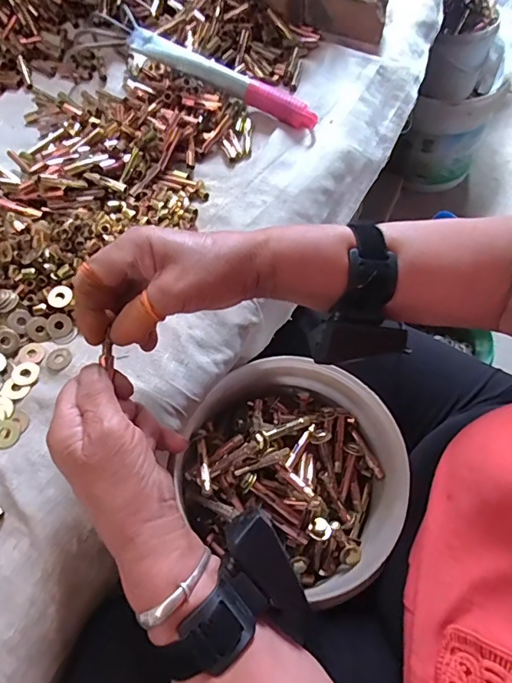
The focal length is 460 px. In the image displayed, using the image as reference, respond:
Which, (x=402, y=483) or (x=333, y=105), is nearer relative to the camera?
(x=402, y=483)

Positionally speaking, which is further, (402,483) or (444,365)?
(444,365)

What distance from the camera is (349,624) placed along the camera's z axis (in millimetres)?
361

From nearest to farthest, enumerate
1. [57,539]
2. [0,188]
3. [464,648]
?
[464,648] → [57,539] → [0,188]

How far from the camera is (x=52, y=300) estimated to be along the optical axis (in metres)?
0.41

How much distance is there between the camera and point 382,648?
0.36 metres

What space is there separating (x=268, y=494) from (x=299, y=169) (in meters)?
0.34

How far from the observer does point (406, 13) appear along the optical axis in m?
0.62

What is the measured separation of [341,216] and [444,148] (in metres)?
0.67

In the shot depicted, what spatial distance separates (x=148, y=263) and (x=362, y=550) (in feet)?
1.07

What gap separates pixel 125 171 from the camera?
1.576 ft

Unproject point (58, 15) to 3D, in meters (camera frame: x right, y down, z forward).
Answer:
(-0.280, -0.462, 0.653)

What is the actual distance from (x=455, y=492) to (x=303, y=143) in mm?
402

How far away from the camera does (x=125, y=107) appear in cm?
50.5

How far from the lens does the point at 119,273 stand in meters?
0.30

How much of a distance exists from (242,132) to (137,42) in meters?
0.16

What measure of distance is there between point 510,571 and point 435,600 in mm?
53

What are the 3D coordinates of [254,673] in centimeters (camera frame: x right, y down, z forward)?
(-0.1, 18.8, 26.1)

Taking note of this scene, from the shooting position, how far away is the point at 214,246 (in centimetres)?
29.9

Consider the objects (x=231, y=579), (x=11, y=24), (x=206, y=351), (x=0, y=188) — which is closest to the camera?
(x=231, y=579)

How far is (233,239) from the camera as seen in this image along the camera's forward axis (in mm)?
304

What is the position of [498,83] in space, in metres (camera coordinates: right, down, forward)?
(0.497, -0.529, 0.942)

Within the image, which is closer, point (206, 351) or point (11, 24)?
point (206, 351)
